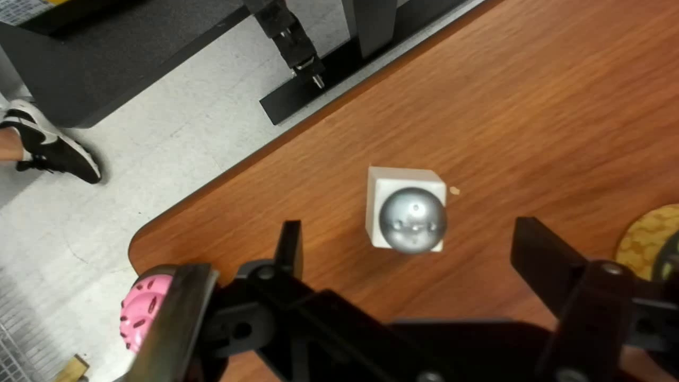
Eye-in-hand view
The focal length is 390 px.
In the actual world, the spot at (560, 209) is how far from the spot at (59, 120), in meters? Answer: Roughly 0.31 meters.
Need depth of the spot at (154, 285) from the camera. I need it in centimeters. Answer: Roughly 20 centimeters.
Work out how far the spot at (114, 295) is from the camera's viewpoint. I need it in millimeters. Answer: Roughly 1091 millimeters.
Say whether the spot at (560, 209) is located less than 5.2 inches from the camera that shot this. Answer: No.
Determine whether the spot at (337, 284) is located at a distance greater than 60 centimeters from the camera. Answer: No.
